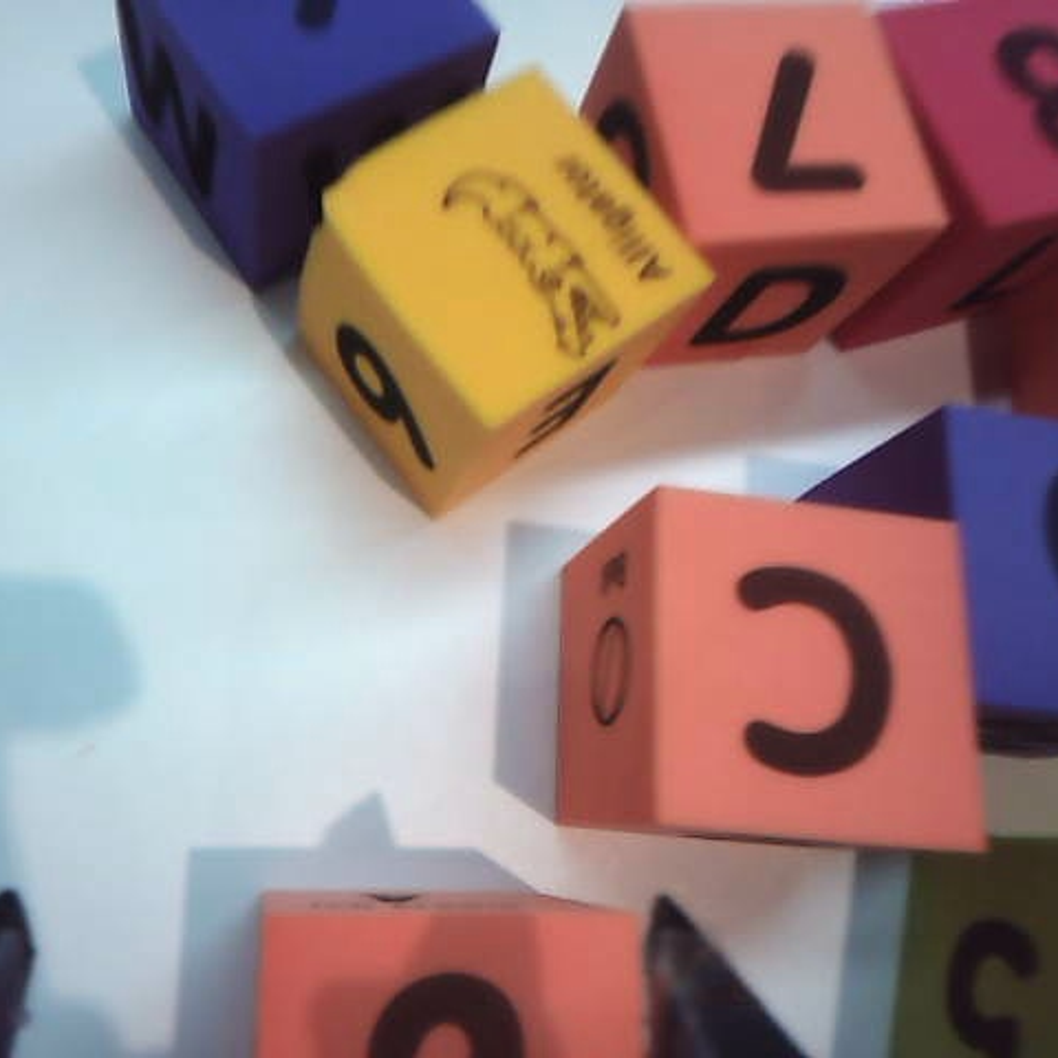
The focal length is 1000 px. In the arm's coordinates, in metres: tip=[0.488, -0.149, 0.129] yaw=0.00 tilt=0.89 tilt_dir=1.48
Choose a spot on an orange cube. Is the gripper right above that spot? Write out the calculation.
Orange cube: at (448, 984)
Going straight down, the gripper lands at: (322, 930)
Error right in the image ≈ 0.016 m
Error up in the image ≈ -0.006 m
Image right, in the arm's axes = (cos(yaw), sin(yaw)) = (cos(0.00), sin(0.00)) = (1.000, 0.000)
Image up, in the arm's axes = (-sin(yaw), cos(yaw)) = (0.000, 1.000)
Move = error right · image right + error up · image up = 0.016 · (1.000, 0.000) + (-0.006) · (0.000, 1.000) = (0.016, -0.006) m
Goal = tip + move = (0.488, -0.149) + (0.016, -0.006) = (0.504, -0.155) m
Distance to move = √(0.016² + (-0.006)²) = 0.017 m
Lined up (within 0.02 m)? 0.017 < 0.02, so yes
